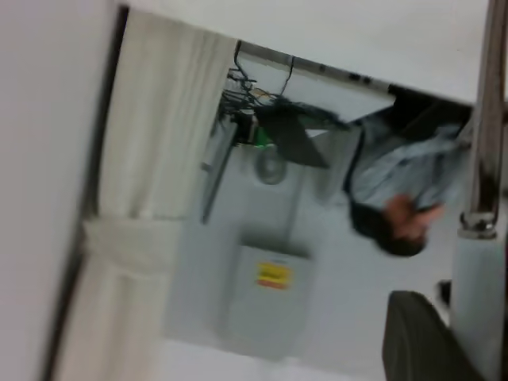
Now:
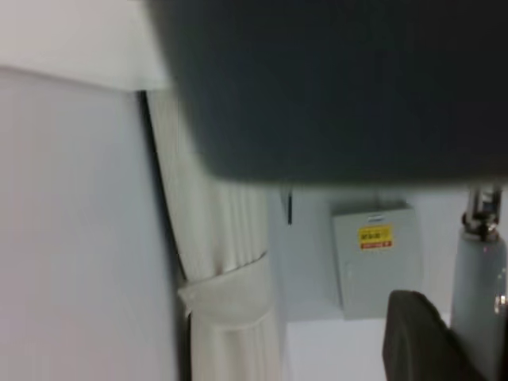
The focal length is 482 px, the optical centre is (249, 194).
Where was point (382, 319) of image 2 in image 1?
[254, 357]
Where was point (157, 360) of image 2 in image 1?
[43, 275]
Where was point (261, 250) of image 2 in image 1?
[179, 213]
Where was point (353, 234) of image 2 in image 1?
[255, 267]
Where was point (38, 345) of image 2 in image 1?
out of view
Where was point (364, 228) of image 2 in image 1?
[266, 264]
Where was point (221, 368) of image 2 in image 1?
[102, 311]
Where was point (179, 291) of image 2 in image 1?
[85, 223]
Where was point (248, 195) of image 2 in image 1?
[187, 154]
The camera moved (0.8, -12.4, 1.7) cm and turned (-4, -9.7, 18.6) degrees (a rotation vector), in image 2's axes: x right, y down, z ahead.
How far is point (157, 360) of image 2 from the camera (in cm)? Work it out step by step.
Same point in image 1: (43, 275)
Lens distortion: small
With the camera's turn undone = (43, 275) rotated by (4, 9.7, -18.6) degrees = (163, 283)
Parallax in y = 283 − 360 = -77 px
Pixels from centre = 283 − 194 = 89 px
Depth = (focal length × move down − pixels from centre × move ahead) ÷ parallax = (482 × (-12.4) − 89 × 1.7) ÷ (-77) = (-5976.8 − 151.3) ÷ (-77) = -6128.1 ÷ (-77) = 79.6 cm
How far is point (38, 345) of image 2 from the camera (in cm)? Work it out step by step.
Same point in image 1: out of view, so can't triangulate
Estimated depth ≈ 47.2 cm
